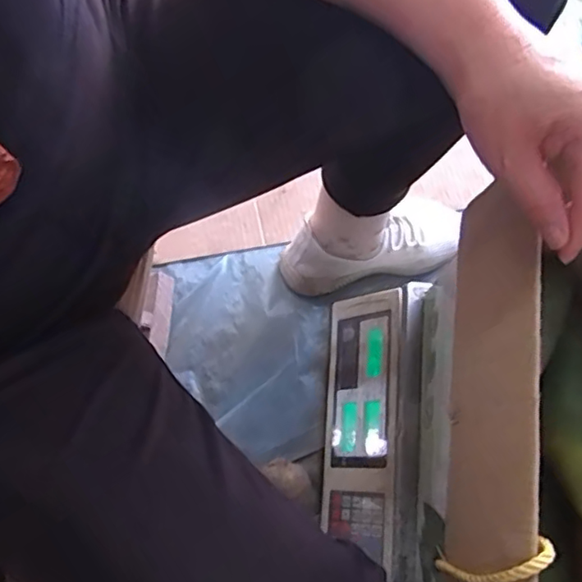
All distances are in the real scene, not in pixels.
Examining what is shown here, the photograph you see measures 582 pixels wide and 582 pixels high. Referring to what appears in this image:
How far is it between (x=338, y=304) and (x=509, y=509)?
420 millimetres

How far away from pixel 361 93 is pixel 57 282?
277mm

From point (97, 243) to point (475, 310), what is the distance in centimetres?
25.4

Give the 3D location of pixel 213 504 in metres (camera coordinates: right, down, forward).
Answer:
(-0.042, 0.116, 0.291)

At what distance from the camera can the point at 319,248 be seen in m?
0.665

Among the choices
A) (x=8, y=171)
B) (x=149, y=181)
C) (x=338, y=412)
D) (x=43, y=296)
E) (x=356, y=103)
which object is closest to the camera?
(x=8, y=171)

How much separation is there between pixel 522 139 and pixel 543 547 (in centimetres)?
21.1

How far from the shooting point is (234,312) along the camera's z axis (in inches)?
28.38

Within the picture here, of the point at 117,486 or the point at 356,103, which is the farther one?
the point at 356,103

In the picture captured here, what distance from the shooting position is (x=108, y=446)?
31.0 centimetres

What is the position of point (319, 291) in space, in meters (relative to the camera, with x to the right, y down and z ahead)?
(0.035, 0.005, 0.733)

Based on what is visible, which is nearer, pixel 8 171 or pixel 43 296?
pixel 8 171

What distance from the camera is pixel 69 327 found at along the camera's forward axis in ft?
1.138

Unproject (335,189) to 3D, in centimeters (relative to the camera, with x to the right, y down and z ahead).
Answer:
(4.1, -9.2, 56.5)

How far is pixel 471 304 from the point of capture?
40.3 centimetres

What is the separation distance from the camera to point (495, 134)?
315 mm

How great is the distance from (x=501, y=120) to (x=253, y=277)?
470mm

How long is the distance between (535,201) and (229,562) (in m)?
0.250

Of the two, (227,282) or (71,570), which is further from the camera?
(227,282)

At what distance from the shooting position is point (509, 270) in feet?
1.202

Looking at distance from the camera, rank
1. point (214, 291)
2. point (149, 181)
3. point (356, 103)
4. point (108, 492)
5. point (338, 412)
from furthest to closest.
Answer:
point (214, 291) > point (338, 412) > point (356, 103) > point (149, 181) > point (108, 492)

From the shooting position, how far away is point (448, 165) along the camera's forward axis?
0.808 meters

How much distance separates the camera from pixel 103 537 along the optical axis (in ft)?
0.955
